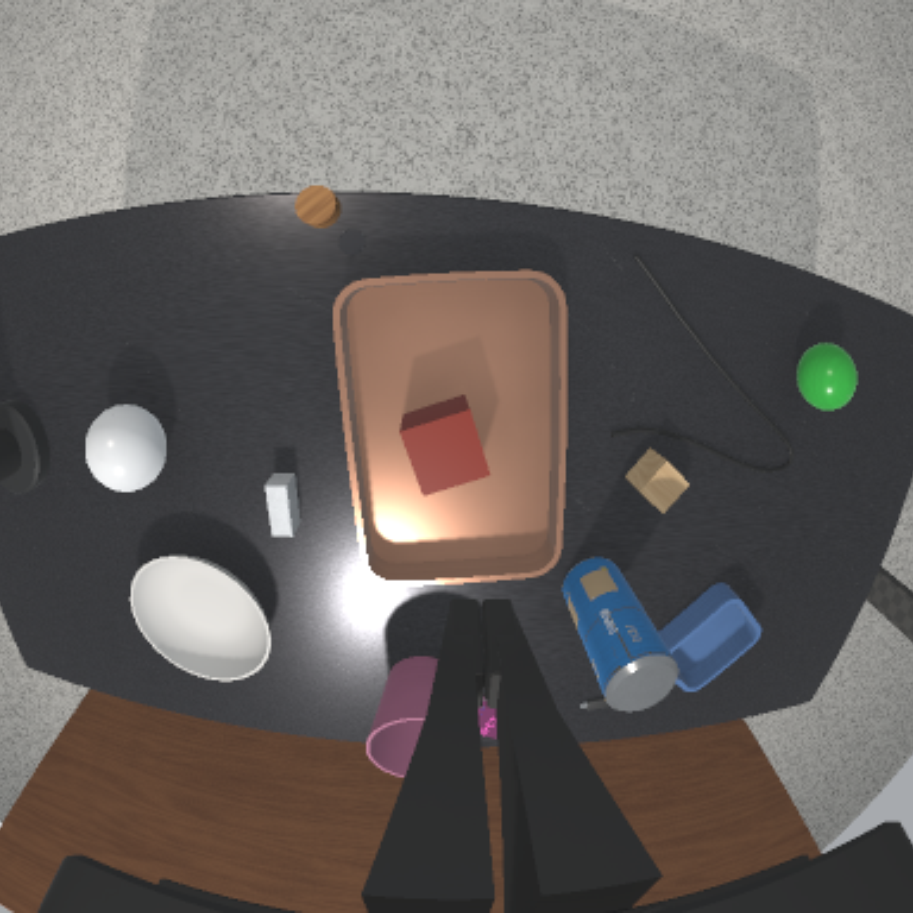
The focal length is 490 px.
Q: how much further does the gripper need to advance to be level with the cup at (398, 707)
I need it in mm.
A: 158mm
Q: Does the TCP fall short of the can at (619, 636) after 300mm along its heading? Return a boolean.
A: false
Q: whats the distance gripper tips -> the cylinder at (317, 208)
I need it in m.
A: 0.272m
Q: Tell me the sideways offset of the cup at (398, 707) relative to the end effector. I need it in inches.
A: left by 1.7in
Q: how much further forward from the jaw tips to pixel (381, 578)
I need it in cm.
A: 20.1cm
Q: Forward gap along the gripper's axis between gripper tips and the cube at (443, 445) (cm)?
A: 18.6cm
